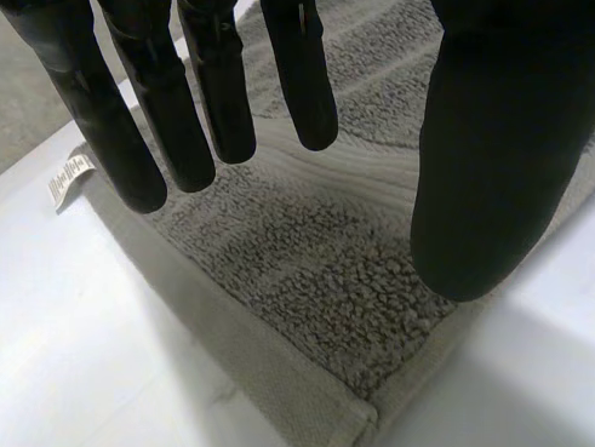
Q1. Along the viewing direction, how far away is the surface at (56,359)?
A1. 21.2 cm

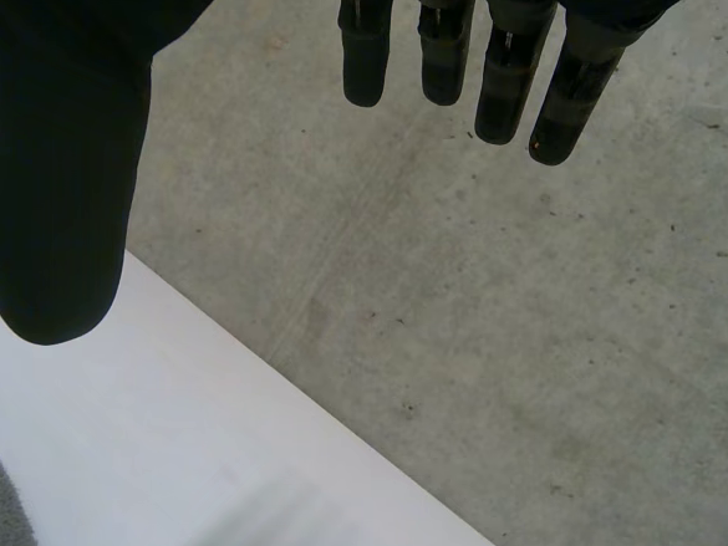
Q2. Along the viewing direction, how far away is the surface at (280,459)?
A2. 53.1 cm

